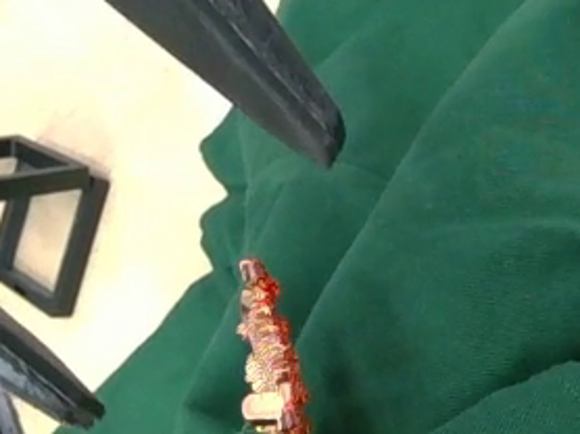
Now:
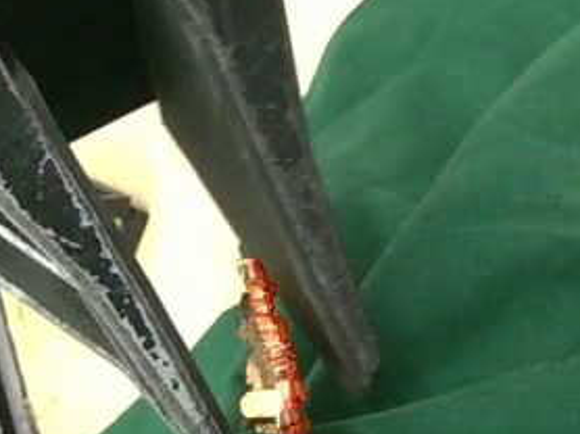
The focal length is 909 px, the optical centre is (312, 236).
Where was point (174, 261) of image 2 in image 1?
[138, 232]
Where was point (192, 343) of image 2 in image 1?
[162, 316]
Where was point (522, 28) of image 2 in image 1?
out of view
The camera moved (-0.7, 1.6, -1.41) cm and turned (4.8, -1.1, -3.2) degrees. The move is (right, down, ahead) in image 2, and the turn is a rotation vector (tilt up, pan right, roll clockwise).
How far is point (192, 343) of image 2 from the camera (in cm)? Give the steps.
In image 1: (162, 316)
Lens distortion: small
Corrected for the turn = (162, 316) rotated by (-4.8, 1.1, 3.2) degrees = (172, 385)
Disparity in y = 385 - 343 = 42 px
Pixels from centre = 385 - 236 = 149 px
Depth = (focal length × move down - pixels from centre × move ahead) / disparity = (909 × 1.6 - 149 × (-1.41)) / 42 = (1454.4 - (-210.09)) / 42 = 1664.49 / 42 = 39.6 cm
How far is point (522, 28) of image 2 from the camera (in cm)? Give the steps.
In image 1: out of view, so can't triangulate
Depth by eye ≈ 32.0 cm
